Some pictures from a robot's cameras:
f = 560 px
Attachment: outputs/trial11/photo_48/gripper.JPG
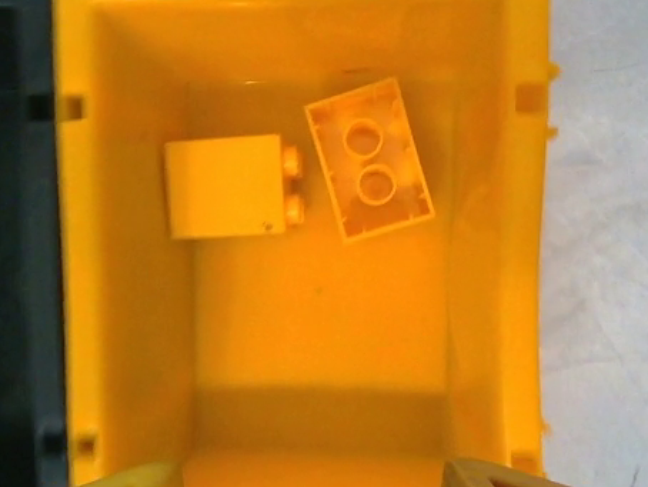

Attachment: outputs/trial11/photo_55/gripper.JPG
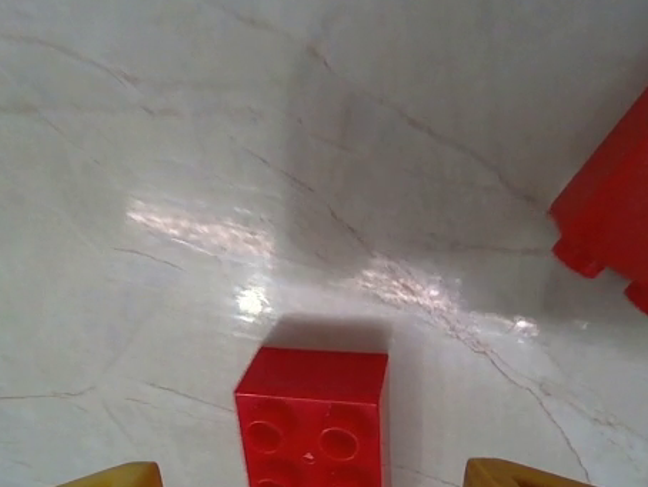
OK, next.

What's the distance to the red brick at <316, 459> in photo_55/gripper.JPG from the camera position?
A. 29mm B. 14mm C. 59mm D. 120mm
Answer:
D. 120mm
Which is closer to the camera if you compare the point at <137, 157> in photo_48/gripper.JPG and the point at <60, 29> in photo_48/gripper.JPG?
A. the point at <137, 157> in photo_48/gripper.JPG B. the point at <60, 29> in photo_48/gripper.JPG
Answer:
B. the point at <60, 29> in photo_48/gripper.JPG
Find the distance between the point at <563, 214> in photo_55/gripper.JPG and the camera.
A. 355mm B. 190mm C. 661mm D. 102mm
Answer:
D. 102mm
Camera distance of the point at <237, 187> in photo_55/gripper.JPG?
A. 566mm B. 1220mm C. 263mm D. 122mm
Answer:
D. 122mm
